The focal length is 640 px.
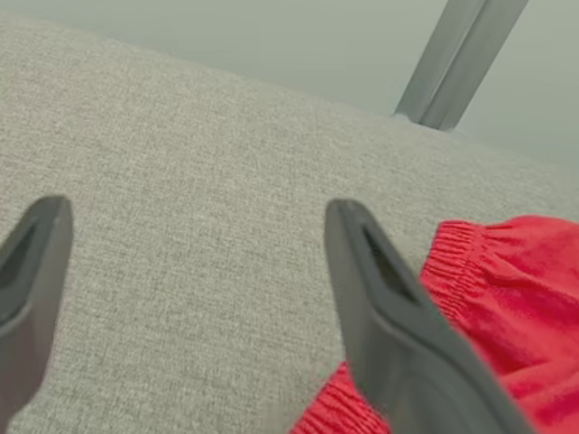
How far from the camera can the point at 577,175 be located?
462 mm

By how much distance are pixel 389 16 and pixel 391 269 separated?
2.151 ft

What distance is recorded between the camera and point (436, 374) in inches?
3.04

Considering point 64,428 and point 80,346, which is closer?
point 64,428

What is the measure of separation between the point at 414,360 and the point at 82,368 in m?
0.152

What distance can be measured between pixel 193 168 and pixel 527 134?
582 millimetres

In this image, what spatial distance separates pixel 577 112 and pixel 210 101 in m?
0.541

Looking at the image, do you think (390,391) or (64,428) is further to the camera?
(64,428)

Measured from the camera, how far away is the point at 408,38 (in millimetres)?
718

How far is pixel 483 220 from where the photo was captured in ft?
1.153

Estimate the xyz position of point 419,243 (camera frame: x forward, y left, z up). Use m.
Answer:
(0.315, -0.060, -0.011)

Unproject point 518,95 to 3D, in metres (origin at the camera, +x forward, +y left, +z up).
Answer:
(0.758, -0.254, 0.139)

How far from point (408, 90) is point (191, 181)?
1.671 ft

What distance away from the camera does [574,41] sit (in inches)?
28.31

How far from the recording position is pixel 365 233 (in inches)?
3.87

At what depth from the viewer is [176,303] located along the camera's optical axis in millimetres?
236

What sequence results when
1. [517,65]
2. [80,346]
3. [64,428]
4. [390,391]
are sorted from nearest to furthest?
[390,391] → [64,428] → [80,346] → [517,65]

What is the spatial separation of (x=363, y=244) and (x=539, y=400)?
0.146 m

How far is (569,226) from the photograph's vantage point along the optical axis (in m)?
0.279

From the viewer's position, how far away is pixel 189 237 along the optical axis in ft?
0.870

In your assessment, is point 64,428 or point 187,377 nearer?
point 64,428

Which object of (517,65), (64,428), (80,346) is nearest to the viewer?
(64,428)

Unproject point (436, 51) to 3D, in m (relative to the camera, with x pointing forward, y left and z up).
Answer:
(0.726, -0.159, 0.185)
